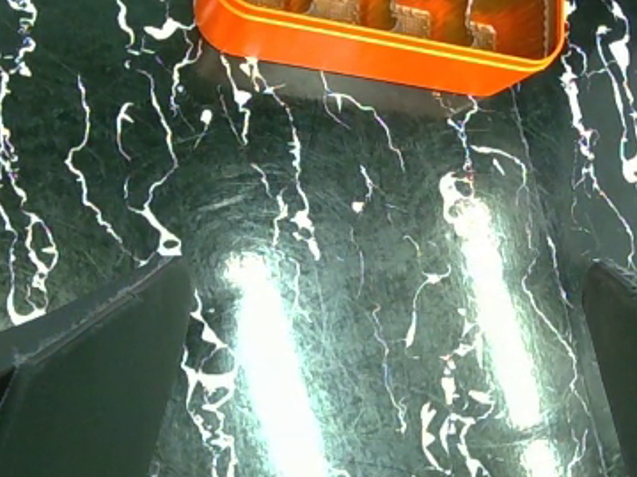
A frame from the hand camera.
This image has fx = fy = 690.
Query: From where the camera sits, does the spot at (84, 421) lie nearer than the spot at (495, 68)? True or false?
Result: True.
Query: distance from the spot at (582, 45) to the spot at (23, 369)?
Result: About 0.410m.
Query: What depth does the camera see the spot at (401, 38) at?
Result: About 0.311m.
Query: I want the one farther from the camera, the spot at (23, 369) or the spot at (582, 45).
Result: The spot at (582, 45).
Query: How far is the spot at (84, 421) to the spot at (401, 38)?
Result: About 0.250m.
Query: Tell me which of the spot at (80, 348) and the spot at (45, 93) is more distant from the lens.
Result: The spot at (45, 93).
